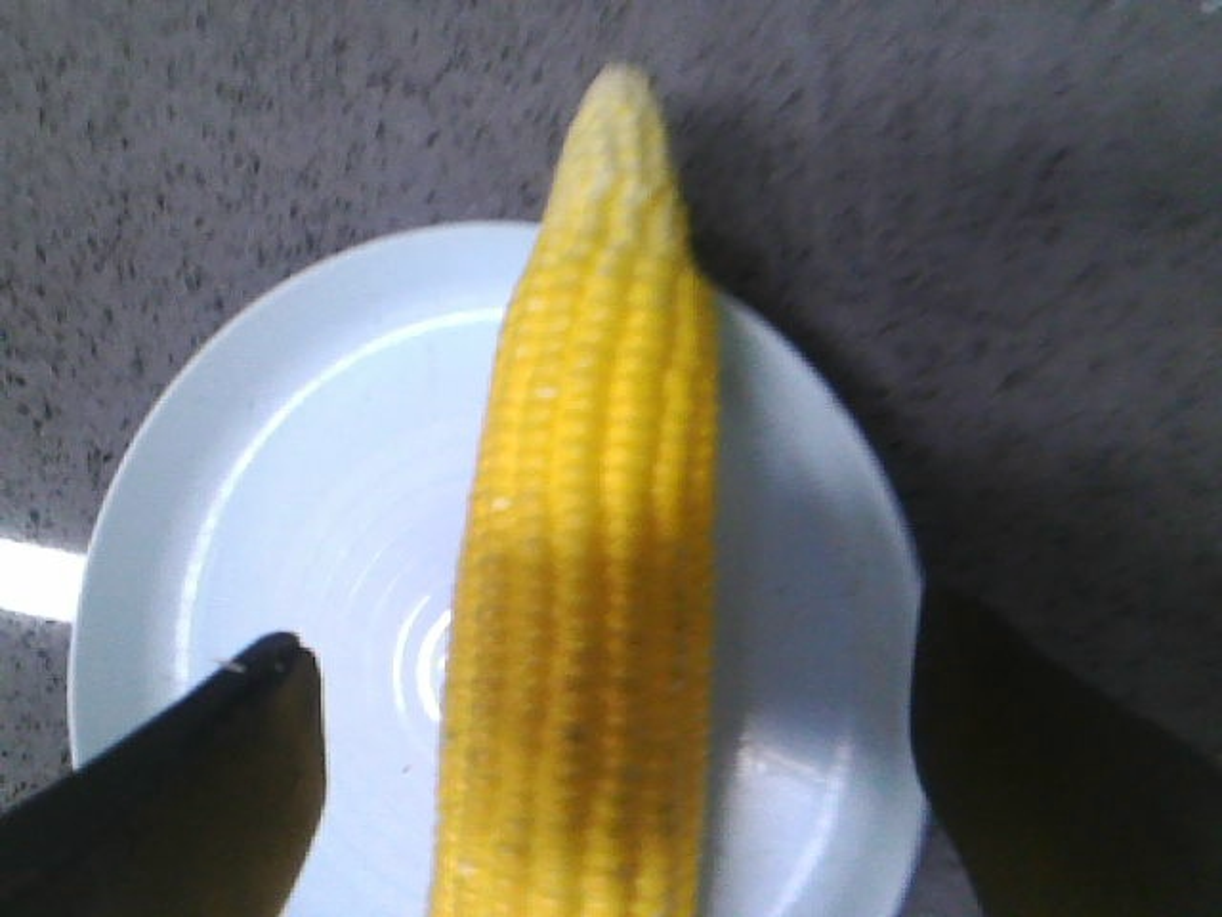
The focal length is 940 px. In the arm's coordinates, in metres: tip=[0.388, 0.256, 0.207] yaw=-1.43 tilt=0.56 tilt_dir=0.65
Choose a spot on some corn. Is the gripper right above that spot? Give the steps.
Corn: pixel (575, 726)
Going straight down, the gripper lands at: (697, 658)
Offset right in the picture ≈ -0.017 m
Offset up in the picture ≈ -0.010 m
Picture right, in the arm's axes = (cos(yaw), sin(yaw)) = (cos(-1.43), sin(-1.43)) = (0.140, -0.990)
Picture up, in the arm's axes = (-sin(yaw), cos(yaw)) = (0.990, 0.140)
Move = offset right × picture right + offset up × picture up = -0.017 × (0.140, -0.990) + (-0.010) × (0.990, 0.140) = (-0.012, 0.015) m
New position = tip + move = (0.388, 0.256) + (-0.012, 0.015) = (0.376, 0.271) m
Length of the move = √((-0.012)² + 0.015²) = 0.019 m
Lined up (within 0.02 m)? 0.019 < 0.02, so yes
